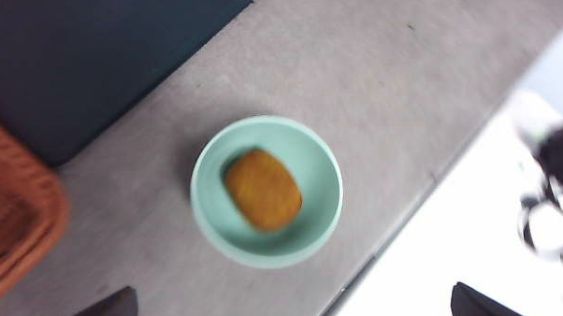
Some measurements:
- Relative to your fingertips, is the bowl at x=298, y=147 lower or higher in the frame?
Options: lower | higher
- higher
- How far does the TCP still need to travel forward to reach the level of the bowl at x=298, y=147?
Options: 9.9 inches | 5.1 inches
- 9.9 inches
